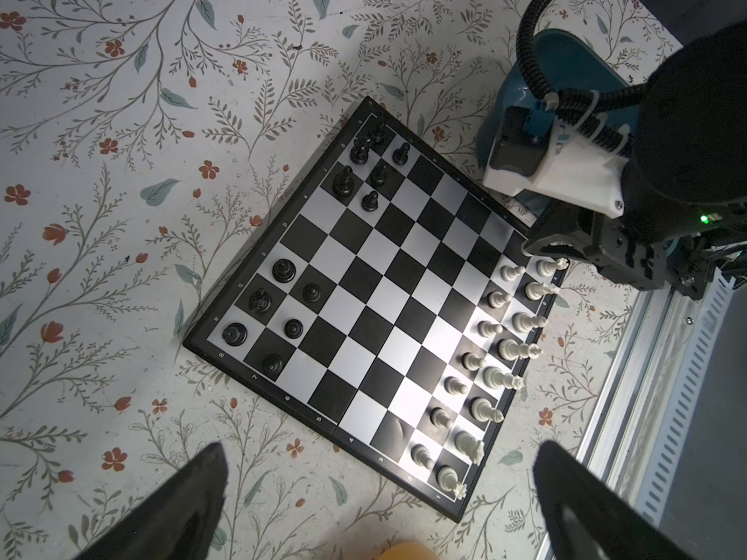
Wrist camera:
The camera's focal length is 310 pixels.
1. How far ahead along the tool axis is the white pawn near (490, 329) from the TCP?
192 millimeters
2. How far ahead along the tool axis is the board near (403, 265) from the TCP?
220 millimeters
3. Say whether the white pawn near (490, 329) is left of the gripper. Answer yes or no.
no
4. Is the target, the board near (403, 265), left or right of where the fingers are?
right
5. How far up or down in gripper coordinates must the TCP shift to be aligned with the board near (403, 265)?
38 millimeters down
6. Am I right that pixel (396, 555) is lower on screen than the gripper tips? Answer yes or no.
yes
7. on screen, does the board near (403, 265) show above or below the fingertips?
above
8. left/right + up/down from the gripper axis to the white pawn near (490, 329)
111 millimeters to the right; 90 millimeters down
